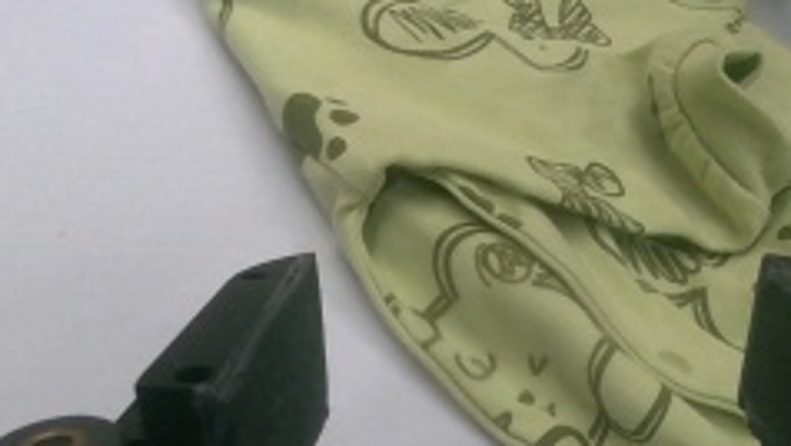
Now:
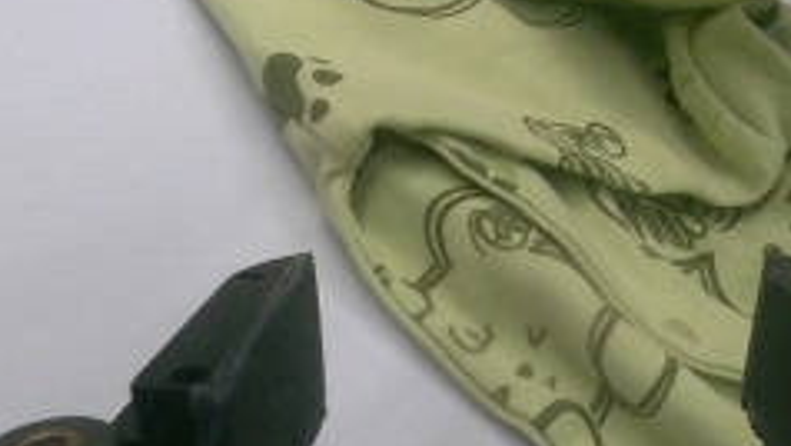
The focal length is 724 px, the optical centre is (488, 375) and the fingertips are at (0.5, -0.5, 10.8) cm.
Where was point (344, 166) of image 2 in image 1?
[358, 201]
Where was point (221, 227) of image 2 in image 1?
[237, 257]
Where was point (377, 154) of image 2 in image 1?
[389, 190]
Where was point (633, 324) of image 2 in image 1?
[629, 354]
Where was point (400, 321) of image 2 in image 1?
[408, 348]
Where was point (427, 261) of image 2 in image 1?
[434, 291]
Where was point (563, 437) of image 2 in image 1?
out of view
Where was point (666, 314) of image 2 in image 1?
[661, 346]
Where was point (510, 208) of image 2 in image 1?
[515, 243]
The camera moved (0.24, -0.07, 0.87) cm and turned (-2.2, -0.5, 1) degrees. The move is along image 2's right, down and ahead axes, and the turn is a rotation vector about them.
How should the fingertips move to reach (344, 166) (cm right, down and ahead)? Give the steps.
Match in image 1: (358, 201)
Lens distortion: small, but the point shifts too little to triangulate reliably
Depth ~ 17.6 cm
Right of the camera = (x - centre x) * depth / focal length = (344 - 488) * 17.6 / 724 = -3.5 cm
Down from the camera = (y - centre y) * depth / focal length = (166 - 375) * 17.6 / 724 = -5.1 cm
From the fingertips = (right, down, depth) - fingertips = (-3.5, -5.1, 17.6) - (0.5, -0.5, 10.8) = (-4.0, -4.6, 6.8) cm
Would closing now pinch that exact spot? no
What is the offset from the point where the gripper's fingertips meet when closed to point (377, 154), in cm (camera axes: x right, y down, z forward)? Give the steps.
Match in image 1: (389, 190)
Lens distortion: small
With the camera's turn undone = (389, 190) rotated by (2.2, 0.5, -1) degrees = (391, 162)
Disparity in x = 391 - 377 = 14 px
Pixels from centre = 391 - 488 = -97 px
Depth = (focal length * move right - pixels from centre * move ahead) / disparity = (724 * 0.24 - (-97) * 0.87) / 14 = (173.76 - (-84.39)) / 14 = 258.15 / 14 = 18.4 cm
Right of the camera = (x - centre x) * depth / focal length = (377 - 488) * 18.4 / 724 = -2.8 cm
Down from the camera = (y - centre y) * depth / focal length = (154 - 375) * 18.4 / 724 = -5.6 cm
From the fingertips = (right, down, depth) - fingertips = (-2.8, -5.6, 18.4) - (0.5, -0.5, 10.8) = (-3.3, -5.1, 7.6) cm
Would closing now pinch that exact spot? no
